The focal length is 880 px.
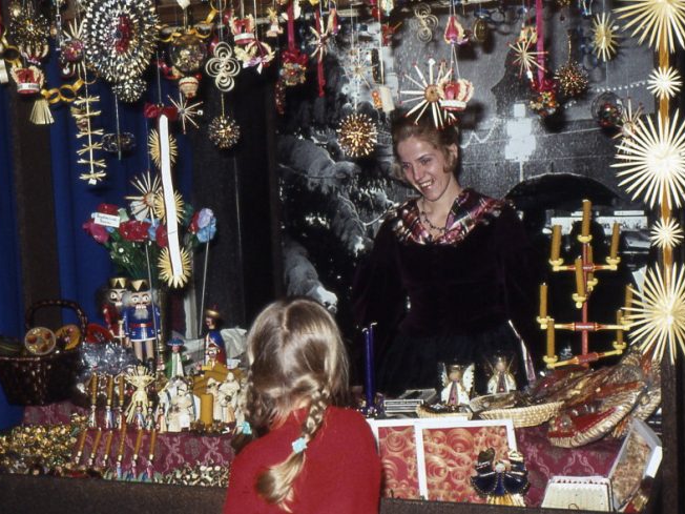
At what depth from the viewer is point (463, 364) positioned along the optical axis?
2899 millimetres

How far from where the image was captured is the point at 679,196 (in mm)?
2196

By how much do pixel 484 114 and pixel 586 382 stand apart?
7.28 ft

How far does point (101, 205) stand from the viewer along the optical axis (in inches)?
129

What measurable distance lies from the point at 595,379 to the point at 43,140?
2191 mm

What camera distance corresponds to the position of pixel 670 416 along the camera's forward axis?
2.03 metres

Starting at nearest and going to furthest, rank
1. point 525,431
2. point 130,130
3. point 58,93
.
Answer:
point 525,431
point 58,93
point 130,130

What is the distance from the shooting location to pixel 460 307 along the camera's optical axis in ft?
10.6

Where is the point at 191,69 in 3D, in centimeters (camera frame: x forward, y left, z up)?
(260, 45, 56)

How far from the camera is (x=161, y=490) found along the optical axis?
249 centimetres

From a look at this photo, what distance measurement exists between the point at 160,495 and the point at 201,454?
0.82 ft

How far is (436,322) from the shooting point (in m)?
3.25

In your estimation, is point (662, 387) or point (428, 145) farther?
point (428, 145)

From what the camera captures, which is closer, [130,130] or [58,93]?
[58,93]

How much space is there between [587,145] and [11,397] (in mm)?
2828

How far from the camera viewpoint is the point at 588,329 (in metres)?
2.77

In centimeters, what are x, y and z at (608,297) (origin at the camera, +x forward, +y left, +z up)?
(415, -126, -19)

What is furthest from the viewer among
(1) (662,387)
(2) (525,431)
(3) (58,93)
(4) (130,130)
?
(4) (130,130)

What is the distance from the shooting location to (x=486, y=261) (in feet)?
10.5

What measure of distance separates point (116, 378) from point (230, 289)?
1739 millimetres

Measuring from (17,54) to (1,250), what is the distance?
0.73m

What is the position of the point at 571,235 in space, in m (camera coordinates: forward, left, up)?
(4.28, -1.12, 0.10)

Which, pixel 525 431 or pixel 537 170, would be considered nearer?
pixel 525 431
